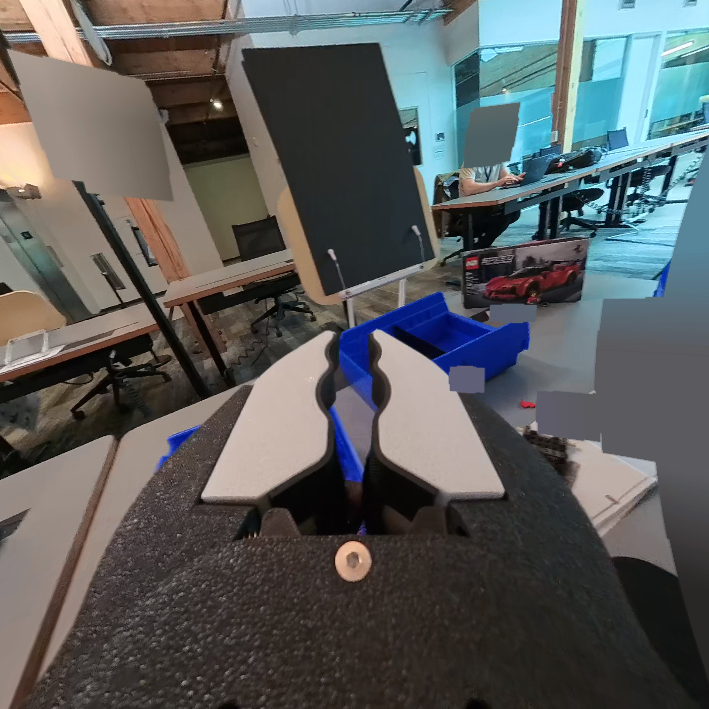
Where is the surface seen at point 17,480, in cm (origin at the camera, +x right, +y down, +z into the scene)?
(-60.8, 22.8, 53.8)

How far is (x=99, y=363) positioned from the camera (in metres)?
1.473

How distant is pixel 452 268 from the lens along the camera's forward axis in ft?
11.747

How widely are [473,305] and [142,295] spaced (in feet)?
4.509

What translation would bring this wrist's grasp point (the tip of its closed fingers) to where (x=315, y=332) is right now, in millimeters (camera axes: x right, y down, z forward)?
(-355, -188, 2568)

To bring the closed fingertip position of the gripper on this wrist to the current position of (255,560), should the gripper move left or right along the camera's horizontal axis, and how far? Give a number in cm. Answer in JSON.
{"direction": "left", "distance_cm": 1.6}

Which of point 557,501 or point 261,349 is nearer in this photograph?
point 557,501

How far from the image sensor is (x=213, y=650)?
0.041 m

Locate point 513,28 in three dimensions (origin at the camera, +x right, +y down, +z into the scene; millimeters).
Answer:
(2330, -4761, 4350)

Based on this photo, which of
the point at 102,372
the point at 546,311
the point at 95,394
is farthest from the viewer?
the point at 102,372

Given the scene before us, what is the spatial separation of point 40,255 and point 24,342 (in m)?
4.868

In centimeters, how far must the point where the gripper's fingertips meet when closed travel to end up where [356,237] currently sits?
53.0

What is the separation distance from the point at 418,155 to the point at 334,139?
17.560 feet

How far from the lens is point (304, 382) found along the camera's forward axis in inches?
3.80

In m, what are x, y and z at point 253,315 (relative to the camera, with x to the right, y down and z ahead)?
(-1.232, -0.480, 3.629)

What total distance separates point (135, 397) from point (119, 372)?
31.97 inches

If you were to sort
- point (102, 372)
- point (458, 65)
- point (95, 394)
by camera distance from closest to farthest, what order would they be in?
point (95, 394) → point (102, 372) → point (458, 65)

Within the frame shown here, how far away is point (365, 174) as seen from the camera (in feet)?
2.015

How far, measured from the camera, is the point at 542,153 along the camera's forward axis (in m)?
3.326

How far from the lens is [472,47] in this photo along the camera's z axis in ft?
14.330

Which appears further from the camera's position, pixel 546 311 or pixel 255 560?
pixel 546 311

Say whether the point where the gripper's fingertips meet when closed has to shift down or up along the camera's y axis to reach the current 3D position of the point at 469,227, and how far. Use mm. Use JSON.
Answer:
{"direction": "up", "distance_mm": 1108}

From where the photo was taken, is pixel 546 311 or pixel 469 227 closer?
pixel 546 311

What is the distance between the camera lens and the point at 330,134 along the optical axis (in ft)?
1.906

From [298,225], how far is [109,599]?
1.984 feet

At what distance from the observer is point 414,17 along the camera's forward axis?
4.042m

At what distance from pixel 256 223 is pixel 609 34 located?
573.4cm
